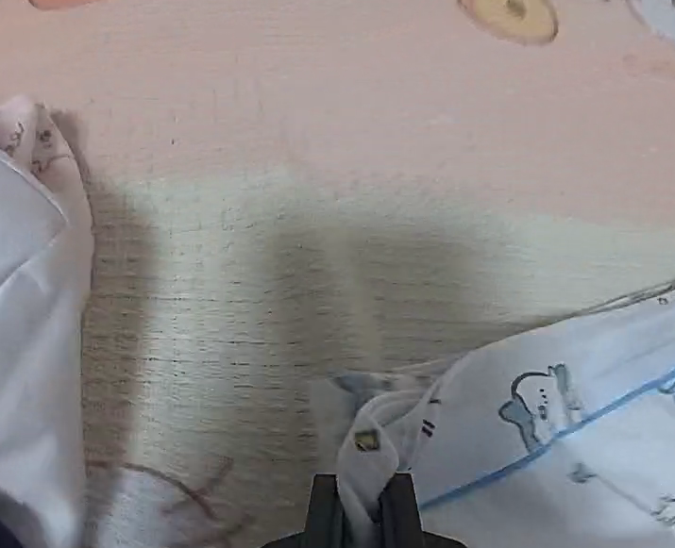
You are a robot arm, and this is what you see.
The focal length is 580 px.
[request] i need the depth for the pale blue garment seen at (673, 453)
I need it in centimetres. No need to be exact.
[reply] From the viewpoint of this photo, the pale blue garment seen at (673, 453) is 18 cm away.
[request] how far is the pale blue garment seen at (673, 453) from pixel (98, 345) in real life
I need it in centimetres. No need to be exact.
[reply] The vector from pixel (98, 345) to the pale blue garment seen at (673, 453) has a length of 22 cm.
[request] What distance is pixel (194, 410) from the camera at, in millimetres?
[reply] Measured from the camera, pixel (194, 410) is 207 mm away.
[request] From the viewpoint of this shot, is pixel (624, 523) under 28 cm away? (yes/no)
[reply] Yes
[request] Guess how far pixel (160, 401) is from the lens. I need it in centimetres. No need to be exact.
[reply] Seen from the camera, pixel (160, 401) lies at a depth of 21 cm.
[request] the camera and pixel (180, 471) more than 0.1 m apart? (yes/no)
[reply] Yes
